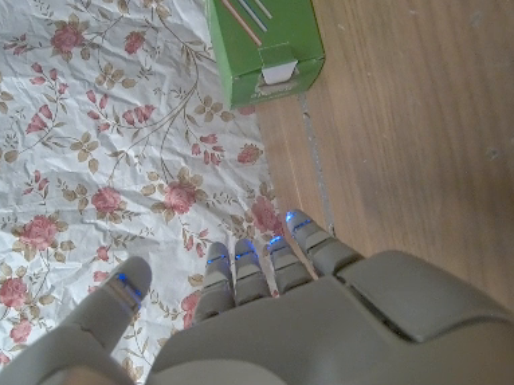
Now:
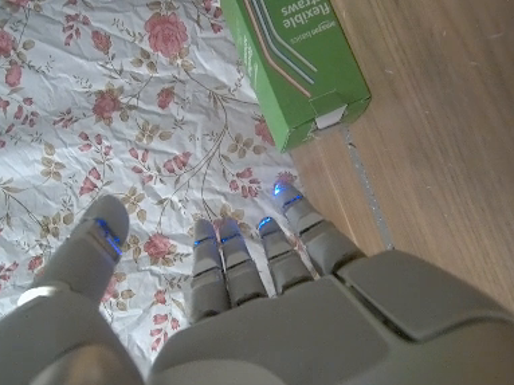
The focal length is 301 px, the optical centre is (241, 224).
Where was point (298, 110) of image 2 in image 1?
[245, 57]
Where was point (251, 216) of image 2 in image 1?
[210, 185]
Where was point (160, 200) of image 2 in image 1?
[115, 152]
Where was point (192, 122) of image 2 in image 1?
[160, 74]
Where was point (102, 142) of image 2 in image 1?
[57, 78]
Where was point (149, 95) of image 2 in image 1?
[117, 37]
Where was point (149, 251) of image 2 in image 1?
[97, 204]
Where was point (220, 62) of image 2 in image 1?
[198, 14]
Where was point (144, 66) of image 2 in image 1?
[114, 3]
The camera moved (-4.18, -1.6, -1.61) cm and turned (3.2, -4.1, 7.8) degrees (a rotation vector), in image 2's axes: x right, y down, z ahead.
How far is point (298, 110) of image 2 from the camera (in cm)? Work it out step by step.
Same point in image 1: (245, 57)
Lens distortion: small, but non-square pixels can throw off triangulation
Depth by eye ≈ 24.4 cm
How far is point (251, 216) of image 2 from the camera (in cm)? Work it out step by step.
Same point in image 1: (210, 185)
Lens distortion: small
Without the rotation = (210, 185) rotated by (-3.2, 4.1, -7.8) degrees = (228, 205)
Disparity in x = 228 - 251 = -23 px
Pixels from centre = 228 - 241 = -13 px
Depth = (focal length · move right - pixels from centre · move ahead) / disparity = (301 · (-4.18) - (-13) · (-1.61)) / (-23) = (-1258.18 - 20.93) / (-23) = -1279.11 / (-23) = 55.6 cm
